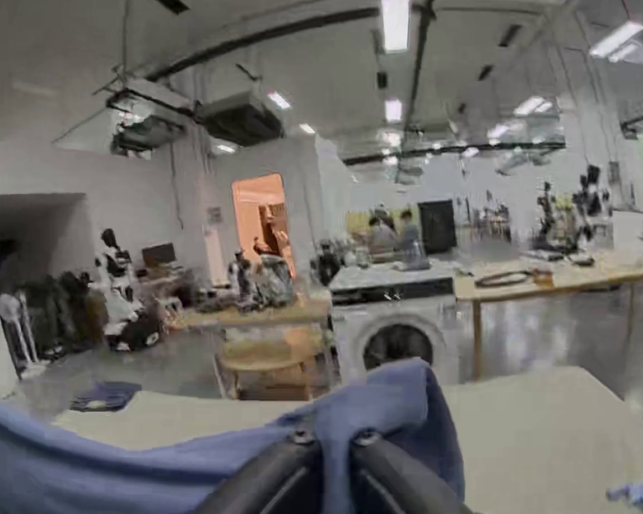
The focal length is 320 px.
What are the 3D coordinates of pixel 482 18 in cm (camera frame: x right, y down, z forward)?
(337.5, -521.8, 503.7)

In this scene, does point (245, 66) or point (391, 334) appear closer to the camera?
point (391, 334)

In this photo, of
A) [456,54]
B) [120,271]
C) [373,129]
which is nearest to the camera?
[120,271]

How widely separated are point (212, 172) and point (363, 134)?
4481 mm

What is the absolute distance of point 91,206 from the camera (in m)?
4.341

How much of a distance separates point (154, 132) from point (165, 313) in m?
3.397

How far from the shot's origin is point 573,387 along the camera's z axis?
2.382 feet

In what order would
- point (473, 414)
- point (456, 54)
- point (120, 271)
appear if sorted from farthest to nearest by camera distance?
point (456, 54), point (120, 271), point (473, 414)

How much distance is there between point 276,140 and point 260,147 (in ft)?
1.259

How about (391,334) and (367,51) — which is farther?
(367,51)

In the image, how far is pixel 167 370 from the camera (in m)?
2.804

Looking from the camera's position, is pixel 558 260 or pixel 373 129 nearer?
pixel 558 260

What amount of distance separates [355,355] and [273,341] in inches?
29.84

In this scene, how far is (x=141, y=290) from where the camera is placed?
419.2cm

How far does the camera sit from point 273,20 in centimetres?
486.4

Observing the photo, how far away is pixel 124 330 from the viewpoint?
10.990 ft

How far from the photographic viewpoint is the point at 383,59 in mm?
6992

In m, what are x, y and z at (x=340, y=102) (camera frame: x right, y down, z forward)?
(0.524, -4.545, 8.698)

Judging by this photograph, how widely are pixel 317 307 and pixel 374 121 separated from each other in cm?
828.7

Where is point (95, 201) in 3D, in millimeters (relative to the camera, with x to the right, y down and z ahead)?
(-3766, -976, 4431)

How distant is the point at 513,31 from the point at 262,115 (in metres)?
6.110

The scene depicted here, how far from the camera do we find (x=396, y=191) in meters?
8.373

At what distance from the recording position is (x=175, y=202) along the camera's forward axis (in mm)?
6193
